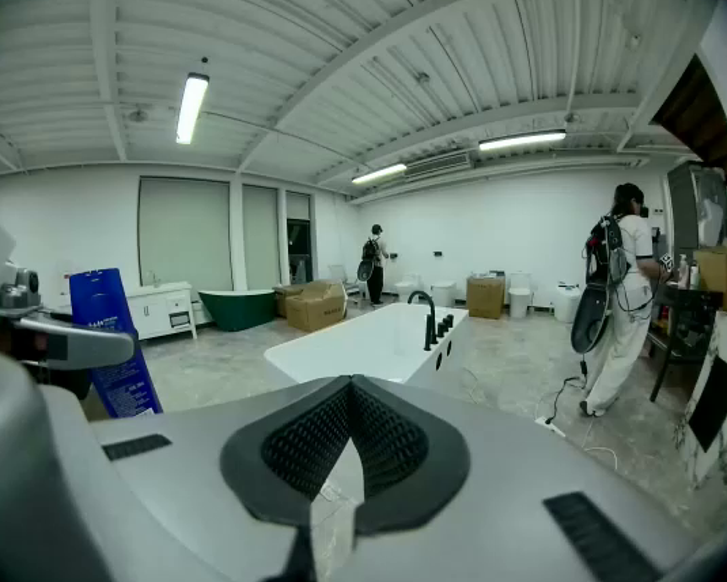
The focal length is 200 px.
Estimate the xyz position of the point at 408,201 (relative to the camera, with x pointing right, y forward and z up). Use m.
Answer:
(1.066, 4.547, 2.090)

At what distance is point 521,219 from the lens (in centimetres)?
309.4

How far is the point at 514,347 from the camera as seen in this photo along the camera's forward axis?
2.02m

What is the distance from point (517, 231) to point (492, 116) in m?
2.12

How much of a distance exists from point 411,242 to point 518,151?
9.511 ft

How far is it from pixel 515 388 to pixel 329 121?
3568mm

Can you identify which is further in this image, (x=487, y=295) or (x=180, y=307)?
(x=487, y=295)

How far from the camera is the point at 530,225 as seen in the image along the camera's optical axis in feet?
9.84

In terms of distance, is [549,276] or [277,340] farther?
[549,276]

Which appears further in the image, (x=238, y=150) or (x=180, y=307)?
(x=238, y=150)

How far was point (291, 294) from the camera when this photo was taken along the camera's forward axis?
10.947 feet

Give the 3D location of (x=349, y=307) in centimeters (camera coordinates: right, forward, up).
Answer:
(-27.8, 422.1, -35.2)

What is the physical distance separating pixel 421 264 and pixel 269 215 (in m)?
3.46

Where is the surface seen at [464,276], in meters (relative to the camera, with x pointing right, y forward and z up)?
(2.053, 3.969, 0.279)

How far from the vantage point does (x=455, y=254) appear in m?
4.03

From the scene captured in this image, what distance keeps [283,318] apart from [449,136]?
3.88 m

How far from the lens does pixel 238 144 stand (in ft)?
7.95

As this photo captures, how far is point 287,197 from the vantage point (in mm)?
4125

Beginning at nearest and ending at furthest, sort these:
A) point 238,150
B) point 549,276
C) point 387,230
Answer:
point 238,150, point 549,276, point 387,230

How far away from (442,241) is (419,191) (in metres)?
1.29

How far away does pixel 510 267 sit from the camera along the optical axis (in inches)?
132.46

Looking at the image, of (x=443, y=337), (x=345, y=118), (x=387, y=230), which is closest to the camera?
(x=443, y=337)

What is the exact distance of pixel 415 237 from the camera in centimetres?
457.1
